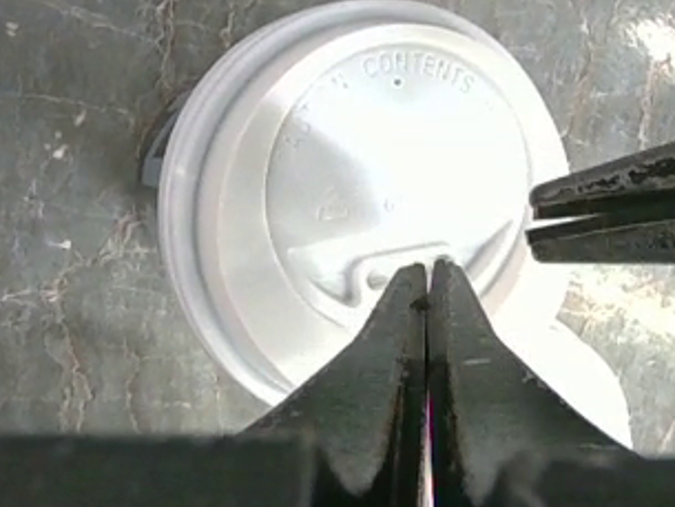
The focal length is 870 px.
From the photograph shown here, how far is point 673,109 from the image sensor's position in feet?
1.115

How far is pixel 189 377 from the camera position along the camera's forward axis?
0.271m

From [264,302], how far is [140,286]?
0.107m

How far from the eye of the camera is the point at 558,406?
0.085 metres

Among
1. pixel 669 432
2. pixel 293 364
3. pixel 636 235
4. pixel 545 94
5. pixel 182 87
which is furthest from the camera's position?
pixel 669 432

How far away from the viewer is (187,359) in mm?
269

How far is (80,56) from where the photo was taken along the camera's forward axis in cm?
24.2

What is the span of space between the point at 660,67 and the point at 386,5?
0.669 ft

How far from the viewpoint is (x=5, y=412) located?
9.84 inches

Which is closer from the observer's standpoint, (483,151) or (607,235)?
(607,235)

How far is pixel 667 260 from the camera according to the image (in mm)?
111

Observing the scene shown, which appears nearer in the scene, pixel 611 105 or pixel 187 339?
pixel 187 339

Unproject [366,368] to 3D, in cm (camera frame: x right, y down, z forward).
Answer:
(0.3, 1.3, 9.8)

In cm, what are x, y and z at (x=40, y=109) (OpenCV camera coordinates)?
(-7.9, -3.9, 24.0)

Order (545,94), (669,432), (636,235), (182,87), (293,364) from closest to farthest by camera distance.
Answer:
1. (636,235)
2. (293,364)
3. (182,87)
4. (545,94)
5. (669,432)

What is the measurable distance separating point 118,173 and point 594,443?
20.0 centimetres

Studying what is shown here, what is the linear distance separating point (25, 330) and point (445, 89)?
5.57 inches

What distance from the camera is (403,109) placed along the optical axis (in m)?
0.166

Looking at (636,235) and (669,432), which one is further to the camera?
(669,432)

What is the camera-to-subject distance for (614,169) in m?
0.114

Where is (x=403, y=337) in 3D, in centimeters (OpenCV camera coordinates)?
(0.8, 1.0, 10.8)

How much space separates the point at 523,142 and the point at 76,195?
130mm
